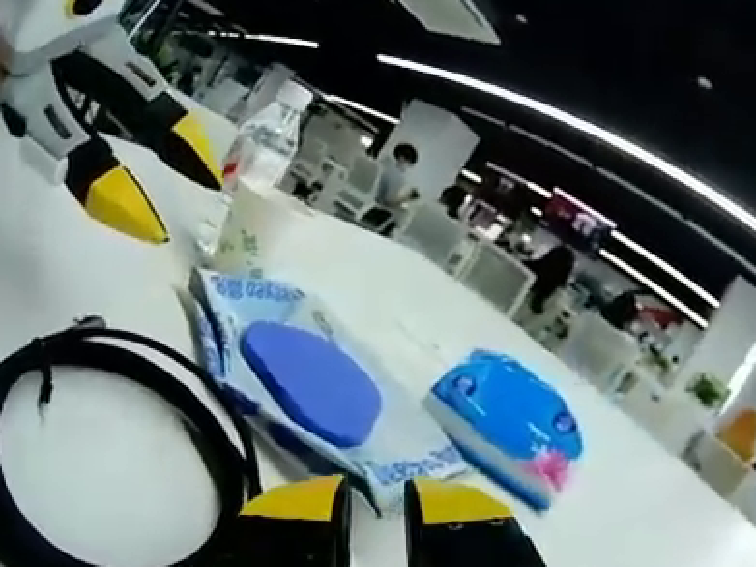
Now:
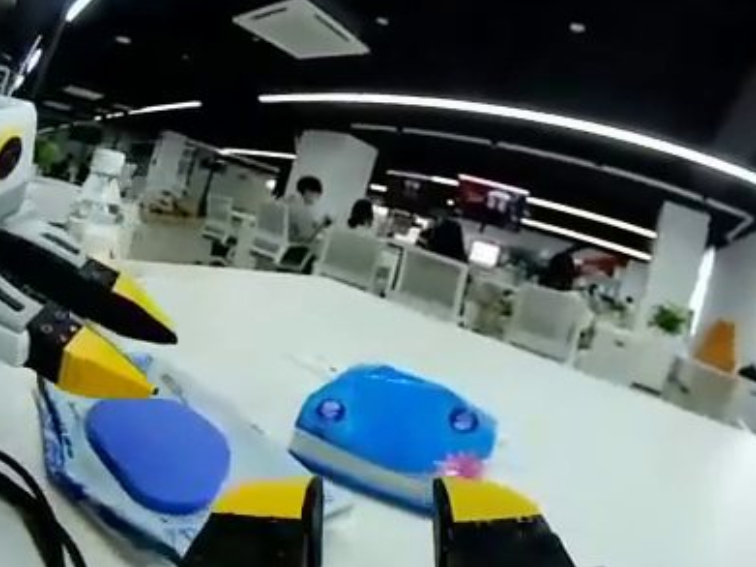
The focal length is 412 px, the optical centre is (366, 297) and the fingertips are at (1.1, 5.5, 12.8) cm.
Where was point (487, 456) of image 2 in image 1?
[575, 458]
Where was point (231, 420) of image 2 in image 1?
[377, 370]
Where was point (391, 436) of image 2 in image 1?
[508, 421]
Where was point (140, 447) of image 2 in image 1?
[299, 375]
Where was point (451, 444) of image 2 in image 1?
[550, 441]
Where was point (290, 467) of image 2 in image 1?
[429, 427]
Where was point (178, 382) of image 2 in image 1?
[329, 322]
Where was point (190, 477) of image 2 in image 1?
[347, 413]
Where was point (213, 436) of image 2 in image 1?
[365, 381]
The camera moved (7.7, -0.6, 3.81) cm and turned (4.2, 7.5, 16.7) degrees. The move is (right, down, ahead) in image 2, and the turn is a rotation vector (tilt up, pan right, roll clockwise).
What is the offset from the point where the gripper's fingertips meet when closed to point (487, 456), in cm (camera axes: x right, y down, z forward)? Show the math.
Same point in image 1: (575, 458)
Lens distortion: too large to triangulate
Depth ≈ 25.3 cm
Right of the camera ≈ 8.1 cm
Down from the camera ≈ 10.7 cm
Offset = (right, down, depth) − fingertips = (8.1, 10.7, 25.3) − (1.1, 5.5, 12.8) = (7.0, 5.2, 12.5) cm
If I closed now, would that point be between the fingertips? no
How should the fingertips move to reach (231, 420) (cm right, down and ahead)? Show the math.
Same point in image 1: (377, 370)
Lens distortion: too large to triangulate
Depth ≈ 25.0 cm
Right of the camera ≈ -8.9 cm
Down from the camera ≈ 8.1 cm
Offset = (right, down, depth) − fingertips = (-8.9, 8.1, 25.0) − (1.1, 5.5, 12.8) = (-10.0, 2.6, 12.2) cm
If I closed now, would that point be between the fingertips? no
